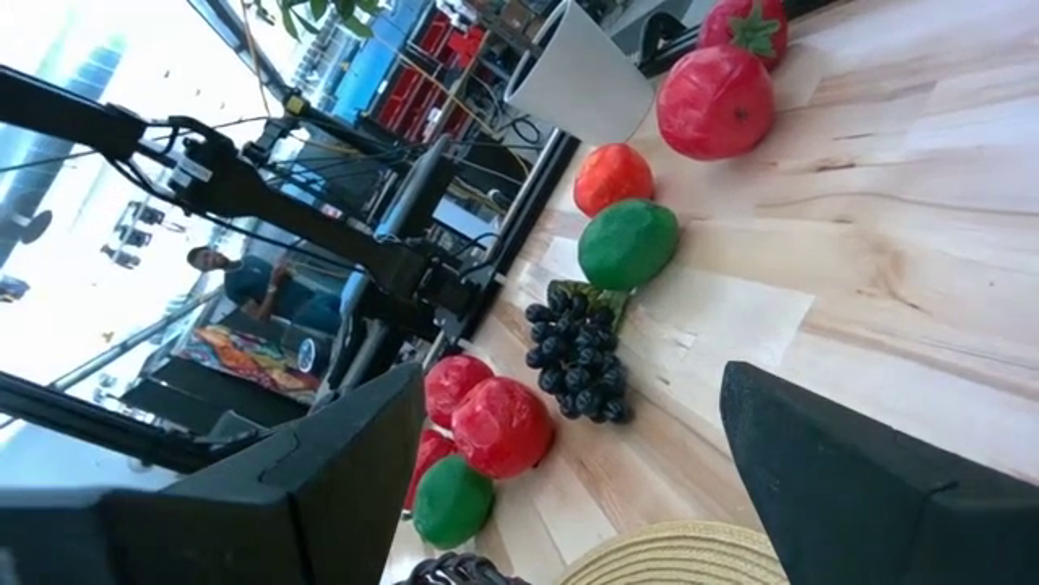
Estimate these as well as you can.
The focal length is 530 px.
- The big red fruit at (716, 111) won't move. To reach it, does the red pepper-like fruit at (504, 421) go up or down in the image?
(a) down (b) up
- b
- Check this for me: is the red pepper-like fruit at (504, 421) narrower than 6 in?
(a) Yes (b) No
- a
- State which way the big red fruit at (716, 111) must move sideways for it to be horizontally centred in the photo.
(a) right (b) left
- b
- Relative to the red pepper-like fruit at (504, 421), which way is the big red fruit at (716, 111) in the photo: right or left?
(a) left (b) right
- b
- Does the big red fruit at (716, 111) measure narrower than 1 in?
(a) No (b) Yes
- a
